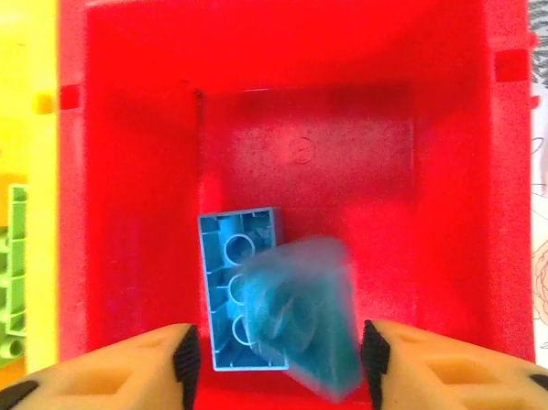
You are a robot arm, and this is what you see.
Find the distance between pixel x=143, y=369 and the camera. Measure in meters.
Its depth is about 0.067 meters.
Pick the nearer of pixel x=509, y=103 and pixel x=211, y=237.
Pixel x=509, y=103 is nearer the lens.
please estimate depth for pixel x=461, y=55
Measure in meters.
It's roughly 0.093 meters from the lens.
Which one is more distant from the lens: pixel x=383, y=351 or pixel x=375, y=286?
Pixel x=375, y=286 is the more distant one.
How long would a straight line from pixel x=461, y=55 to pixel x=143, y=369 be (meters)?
About 0.106 meters apart.
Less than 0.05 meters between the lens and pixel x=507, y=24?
No.
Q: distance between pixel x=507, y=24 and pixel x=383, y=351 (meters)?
The distance is about 0.079 meters.
